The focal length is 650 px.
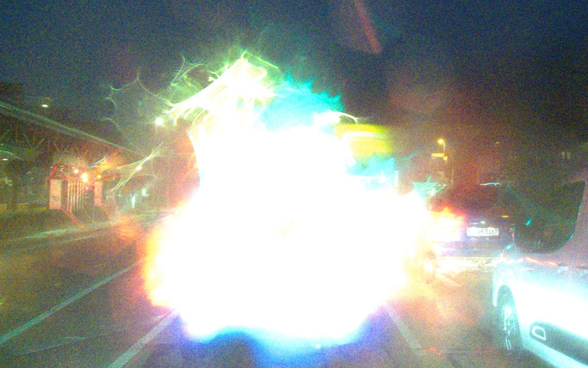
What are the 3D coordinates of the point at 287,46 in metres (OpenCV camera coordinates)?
(-0.05, -1.10, 5.44)

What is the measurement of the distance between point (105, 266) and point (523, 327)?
32.9 feet

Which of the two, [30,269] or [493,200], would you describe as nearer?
[493,200]

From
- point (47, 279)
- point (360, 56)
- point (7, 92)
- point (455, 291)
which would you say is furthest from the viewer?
point (360, 56)

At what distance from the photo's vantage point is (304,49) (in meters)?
5.45

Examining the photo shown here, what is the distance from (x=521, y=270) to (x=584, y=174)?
4.23 feet

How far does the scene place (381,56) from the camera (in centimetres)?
4881

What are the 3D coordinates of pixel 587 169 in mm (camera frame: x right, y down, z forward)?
(2243, -103, 4864)

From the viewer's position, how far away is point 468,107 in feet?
156

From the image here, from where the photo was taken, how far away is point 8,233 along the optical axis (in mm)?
21588

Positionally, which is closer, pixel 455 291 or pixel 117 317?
pixel 117 317

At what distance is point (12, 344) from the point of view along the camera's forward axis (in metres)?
6.64

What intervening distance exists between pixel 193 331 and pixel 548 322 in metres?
2.90

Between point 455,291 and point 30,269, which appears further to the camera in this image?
point 30,269

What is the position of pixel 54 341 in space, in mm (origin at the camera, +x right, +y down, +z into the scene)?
(-2458, 1544, 6716)

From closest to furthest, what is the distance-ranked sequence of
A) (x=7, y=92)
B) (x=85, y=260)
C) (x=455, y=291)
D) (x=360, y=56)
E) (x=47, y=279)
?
(x=455, y=291)
(x=47, y=279)
(x=85, y=260)
(x=7, y=92)
(x=360, y=56)

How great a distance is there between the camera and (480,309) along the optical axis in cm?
866

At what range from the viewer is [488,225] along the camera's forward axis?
1050 centimetres

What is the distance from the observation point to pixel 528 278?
568cm

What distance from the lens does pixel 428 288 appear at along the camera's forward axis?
10.6 m

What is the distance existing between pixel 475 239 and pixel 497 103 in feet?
95.0

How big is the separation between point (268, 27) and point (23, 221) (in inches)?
776

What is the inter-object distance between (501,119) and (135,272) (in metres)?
30.5
